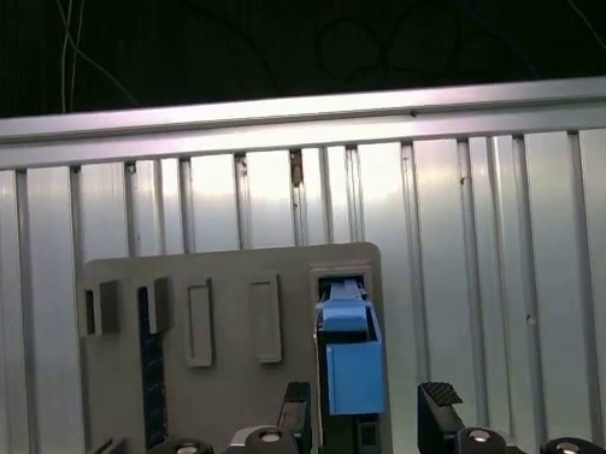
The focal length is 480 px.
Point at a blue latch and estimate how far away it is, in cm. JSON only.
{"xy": [352, 332], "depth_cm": 17.8}
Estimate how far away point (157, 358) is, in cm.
32.0
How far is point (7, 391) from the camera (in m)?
0.336
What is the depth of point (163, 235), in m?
0.341
